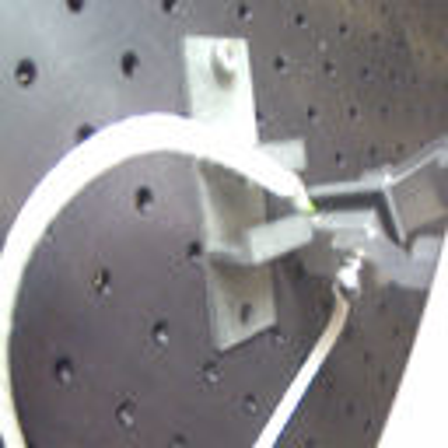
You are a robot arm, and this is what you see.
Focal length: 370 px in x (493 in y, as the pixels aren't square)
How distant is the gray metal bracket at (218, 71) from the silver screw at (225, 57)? 0.5 centimetres.
